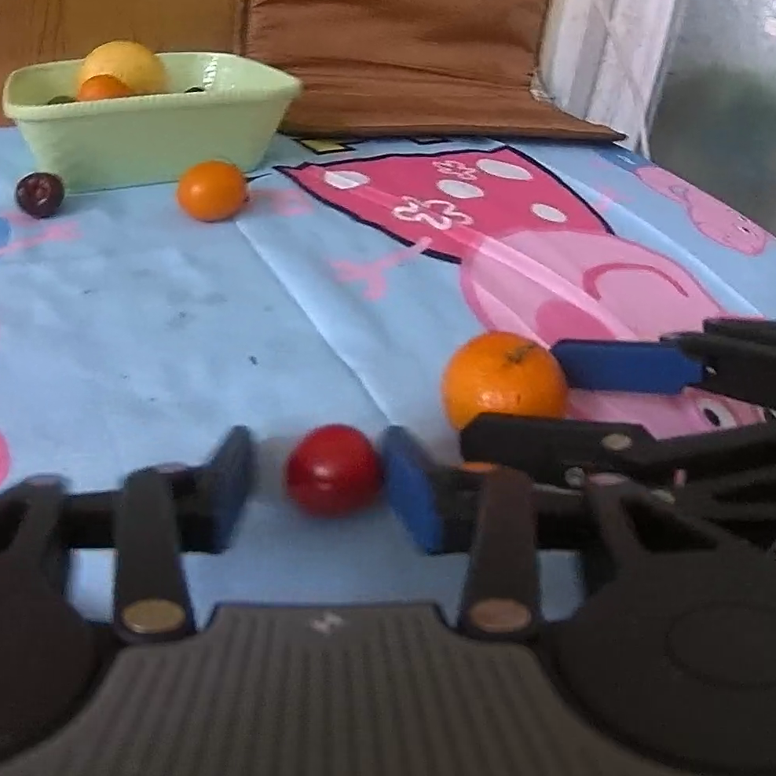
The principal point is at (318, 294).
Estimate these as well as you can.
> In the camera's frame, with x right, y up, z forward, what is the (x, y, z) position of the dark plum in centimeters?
(-14.2, 5.5, 26.3)
